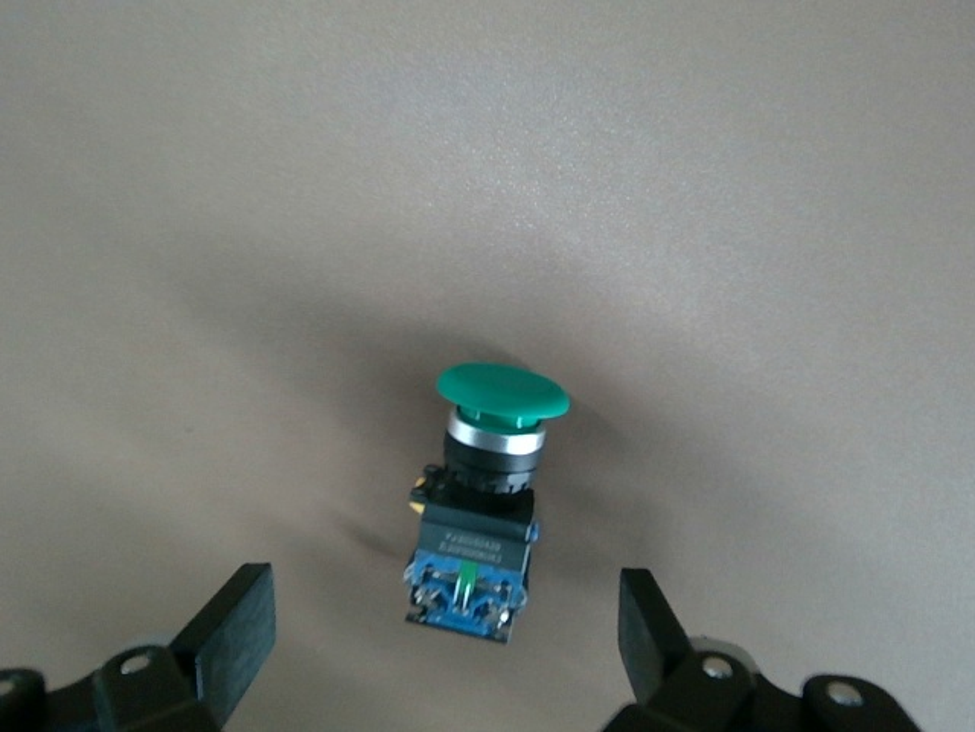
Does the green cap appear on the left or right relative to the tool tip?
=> My answer: right.
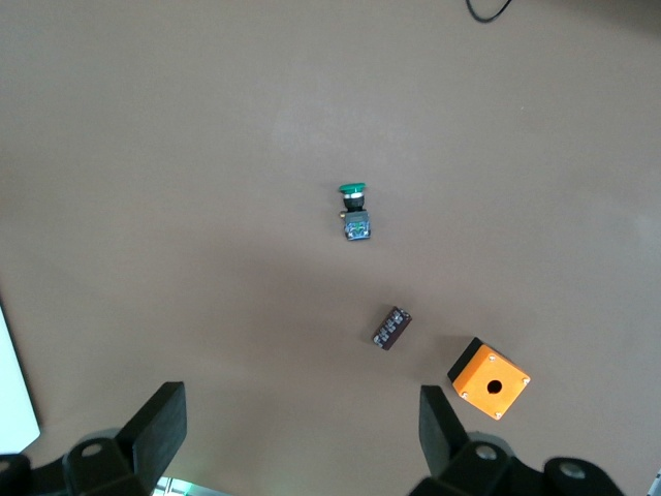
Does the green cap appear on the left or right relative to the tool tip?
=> My answer: right.
